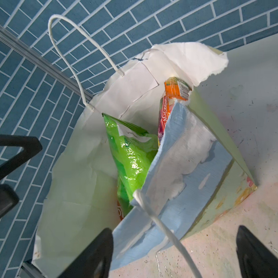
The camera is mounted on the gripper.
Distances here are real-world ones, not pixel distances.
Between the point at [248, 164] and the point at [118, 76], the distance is 30.0 cm.
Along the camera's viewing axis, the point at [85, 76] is 82.6 cm out.
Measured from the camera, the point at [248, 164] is 29.5 cm away.
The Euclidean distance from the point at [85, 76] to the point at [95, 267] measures 85.2 cm.
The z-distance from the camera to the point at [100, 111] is 25.9 cm.
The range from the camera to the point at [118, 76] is 23.9 cm.
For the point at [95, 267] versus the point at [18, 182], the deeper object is the point at [18, 182].
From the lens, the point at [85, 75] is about 82.0 cm away.
